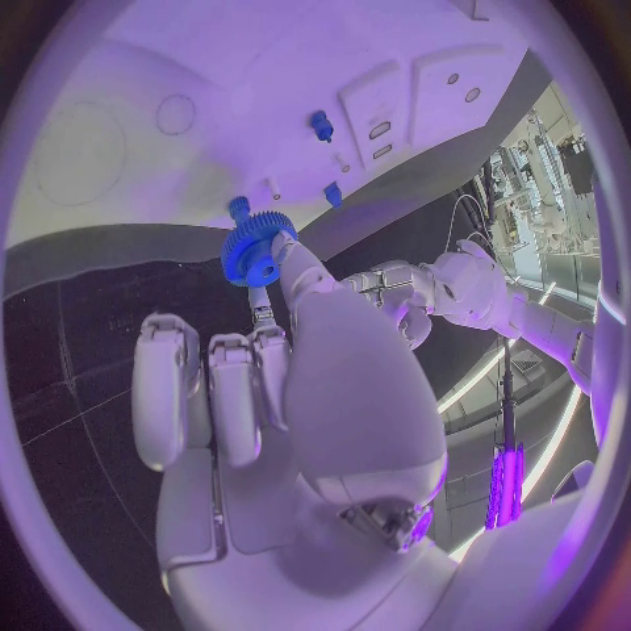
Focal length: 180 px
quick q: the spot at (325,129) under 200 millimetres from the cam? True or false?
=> true
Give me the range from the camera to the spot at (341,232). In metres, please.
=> The camera sees the spot at (341,232) at a depth of 0.449 metres.
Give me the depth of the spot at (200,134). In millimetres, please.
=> The z-distance from the camera to the spot at (200,134) is 78 millimetres.
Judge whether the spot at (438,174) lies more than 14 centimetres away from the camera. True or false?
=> true
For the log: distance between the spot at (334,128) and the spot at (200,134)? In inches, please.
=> The actual distance between the spot at (334,128) and the spot at (200,134) is close to 4.3 inches.
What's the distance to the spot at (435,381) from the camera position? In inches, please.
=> In this image, the depth of the spot at (435,381) is roughly 40.3 inches.
